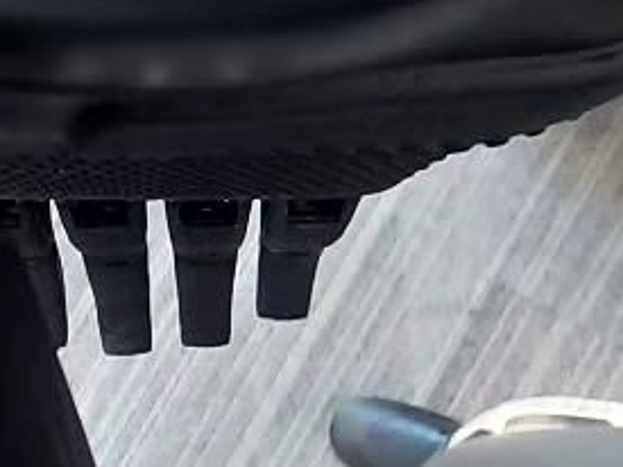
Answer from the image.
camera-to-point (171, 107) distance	61 millimeters.
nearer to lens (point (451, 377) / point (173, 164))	Point (173, 164).
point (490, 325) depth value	656 millimeters.
